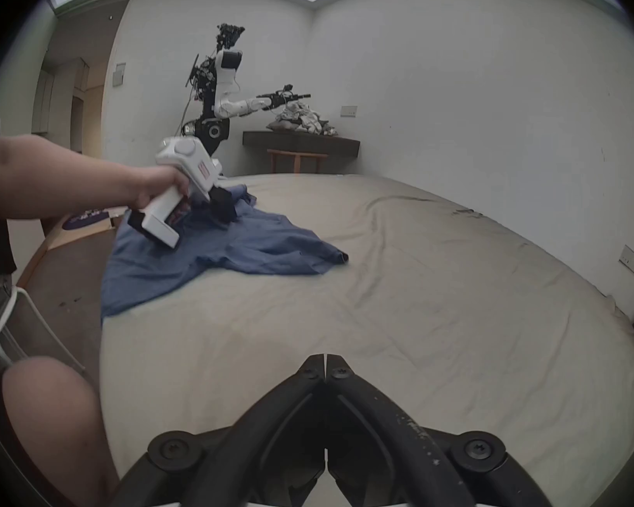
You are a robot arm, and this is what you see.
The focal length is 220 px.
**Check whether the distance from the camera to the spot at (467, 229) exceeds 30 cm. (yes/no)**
yes

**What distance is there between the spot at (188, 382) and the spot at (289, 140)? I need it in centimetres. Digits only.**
144.7

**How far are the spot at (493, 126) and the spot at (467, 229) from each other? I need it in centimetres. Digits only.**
73.7

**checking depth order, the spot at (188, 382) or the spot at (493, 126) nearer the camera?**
spot at (188, 382)

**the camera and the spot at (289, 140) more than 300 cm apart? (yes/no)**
no

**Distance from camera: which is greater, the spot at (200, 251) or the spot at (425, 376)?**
spot at (200, 251)

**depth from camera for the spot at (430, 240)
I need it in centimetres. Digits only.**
52.8

